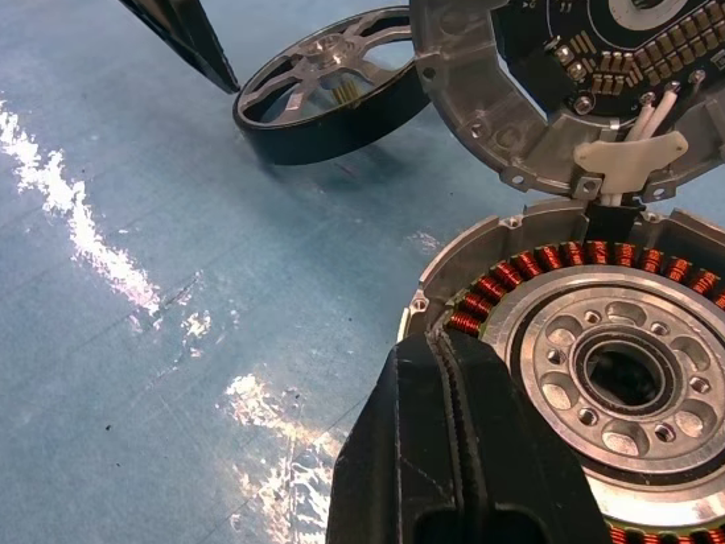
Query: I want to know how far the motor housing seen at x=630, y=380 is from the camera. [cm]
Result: 11.7 centimetres
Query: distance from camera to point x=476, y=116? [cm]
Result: 12.1 centimetres
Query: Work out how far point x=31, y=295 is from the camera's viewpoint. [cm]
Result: 17.6 centimetres
